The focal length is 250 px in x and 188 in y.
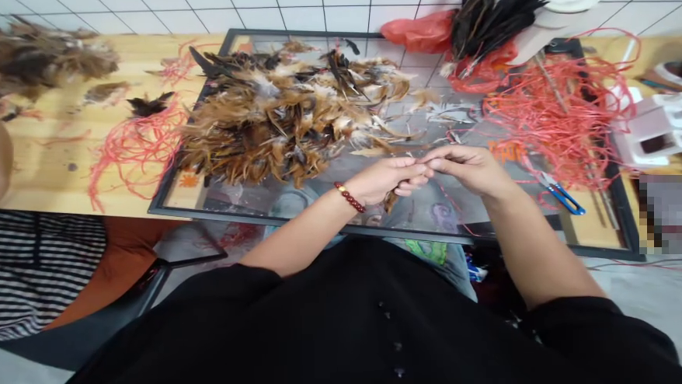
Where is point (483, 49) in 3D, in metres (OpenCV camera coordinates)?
(0.262, -0.347, 0.429)

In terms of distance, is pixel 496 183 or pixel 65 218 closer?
pixel 496 183

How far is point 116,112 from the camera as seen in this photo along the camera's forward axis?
516 mm

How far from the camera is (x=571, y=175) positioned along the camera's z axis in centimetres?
43.8

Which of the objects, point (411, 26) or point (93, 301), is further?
point (93, 301)

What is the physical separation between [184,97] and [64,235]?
0.558 meters

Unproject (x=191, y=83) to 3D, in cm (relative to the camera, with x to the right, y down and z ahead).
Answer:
(-33.8, -32.5, 51.4)

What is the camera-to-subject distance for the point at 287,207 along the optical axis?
0.588 m

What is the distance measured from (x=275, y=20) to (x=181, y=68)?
26.0cm

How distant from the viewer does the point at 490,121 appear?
1.530 ft

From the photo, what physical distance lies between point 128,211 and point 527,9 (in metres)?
0.819

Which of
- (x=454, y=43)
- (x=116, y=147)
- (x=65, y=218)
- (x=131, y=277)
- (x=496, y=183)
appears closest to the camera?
(x=496, y=183)

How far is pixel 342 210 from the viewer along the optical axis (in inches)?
12.99

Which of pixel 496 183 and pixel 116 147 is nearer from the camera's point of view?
pixel 496 183

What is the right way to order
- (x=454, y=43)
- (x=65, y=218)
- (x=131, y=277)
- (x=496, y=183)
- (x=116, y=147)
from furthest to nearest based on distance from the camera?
1. (x=131, y=277)
2. (x=65, y=218)
3. (x=116, y=147)
4. (x=454, y=43)
5. (x=496, y=183)

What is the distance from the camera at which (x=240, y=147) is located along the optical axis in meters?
0.408

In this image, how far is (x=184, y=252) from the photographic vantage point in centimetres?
128.0

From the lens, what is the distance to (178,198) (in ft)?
1.483

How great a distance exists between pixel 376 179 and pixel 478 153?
13.6 cm

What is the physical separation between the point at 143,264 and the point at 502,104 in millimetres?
1076

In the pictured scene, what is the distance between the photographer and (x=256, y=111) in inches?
15.92

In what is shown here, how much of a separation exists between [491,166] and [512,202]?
0.066m

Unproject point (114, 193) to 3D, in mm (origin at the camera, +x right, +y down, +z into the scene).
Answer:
(-441, 4, 465)
